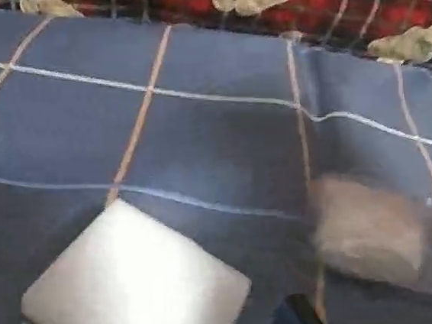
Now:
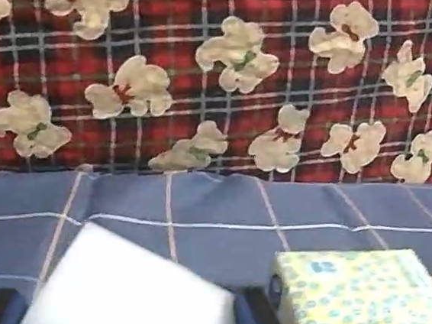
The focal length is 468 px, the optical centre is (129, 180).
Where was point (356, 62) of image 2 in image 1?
out of view
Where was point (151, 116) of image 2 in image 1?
out of view
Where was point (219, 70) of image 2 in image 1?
out of view
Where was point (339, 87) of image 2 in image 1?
out of view
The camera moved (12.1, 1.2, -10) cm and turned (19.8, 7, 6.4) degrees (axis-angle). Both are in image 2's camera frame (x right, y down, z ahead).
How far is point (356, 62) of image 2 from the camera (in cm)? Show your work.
In image 1: out of view, so can't triangulate
Depth by eye: about 41.1 cm
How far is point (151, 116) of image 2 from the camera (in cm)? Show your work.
In image 1: out of view, so can't triangulate
Depth by eye: about 42.8 cm
